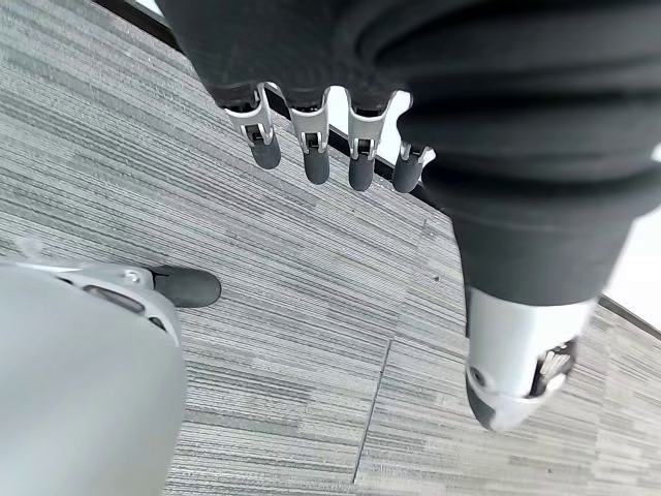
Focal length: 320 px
the surface at <485, 398>-to-surface at <156, 69> depth gap: 0.472m
shallower of the surface at <497, 295> and the surface at <608, 349>: The surface at <497, 295>
the surface at <300, 426> range from camera: 0.636m
